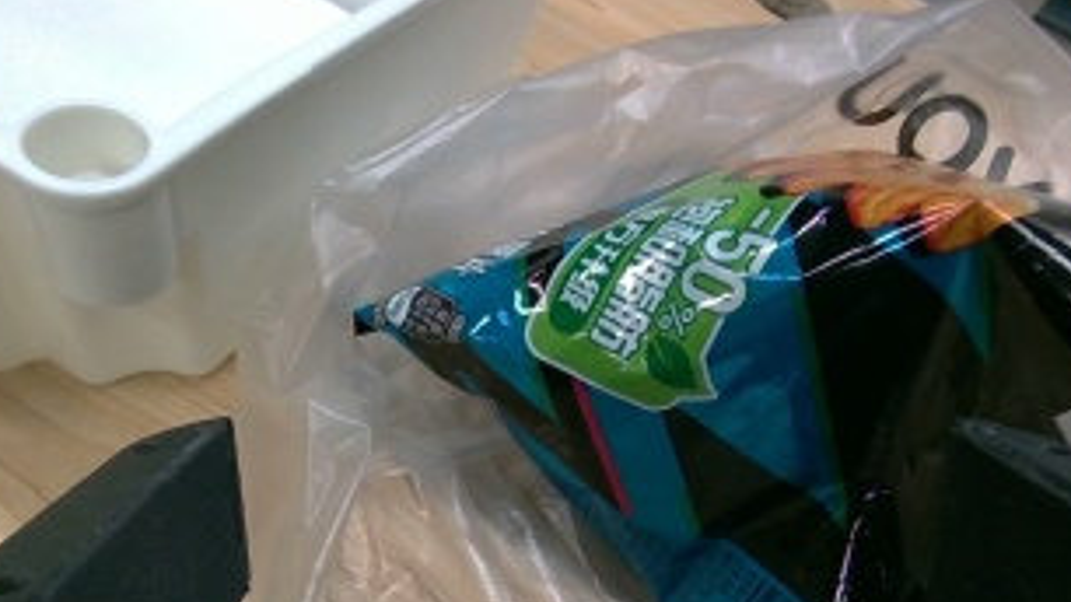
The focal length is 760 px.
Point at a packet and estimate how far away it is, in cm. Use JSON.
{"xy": [729, 348], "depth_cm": 13.2}
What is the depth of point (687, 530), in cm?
15.5
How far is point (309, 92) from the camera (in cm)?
13.3
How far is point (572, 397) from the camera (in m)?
0.14
